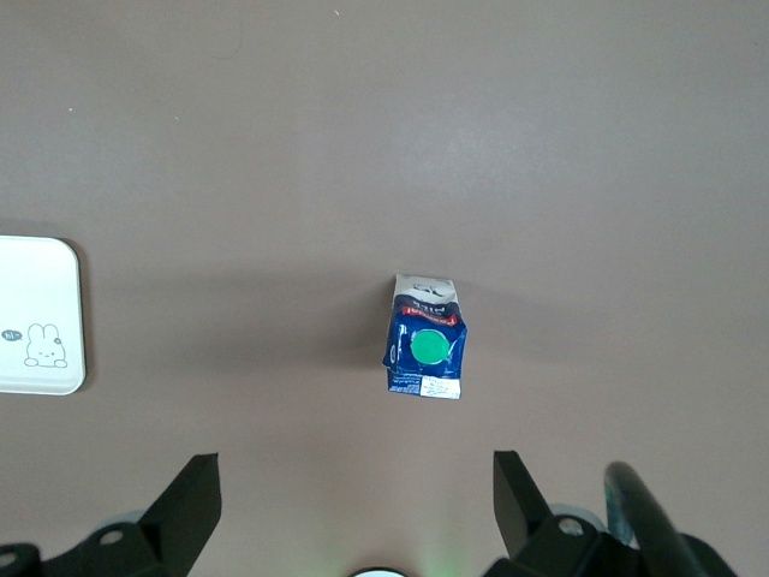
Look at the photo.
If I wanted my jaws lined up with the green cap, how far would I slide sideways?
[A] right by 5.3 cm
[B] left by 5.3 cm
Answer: A
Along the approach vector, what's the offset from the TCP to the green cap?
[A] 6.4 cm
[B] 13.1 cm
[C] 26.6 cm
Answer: C
